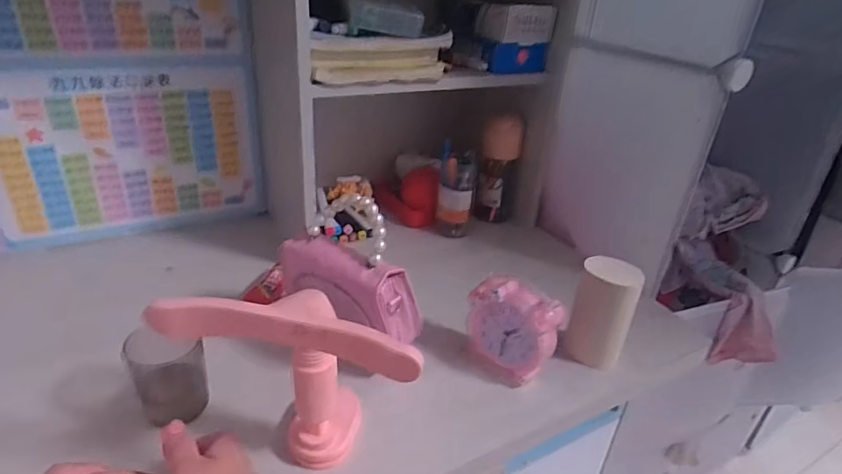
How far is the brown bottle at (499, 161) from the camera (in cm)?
85.5
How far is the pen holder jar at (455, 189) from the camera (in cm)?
81.3
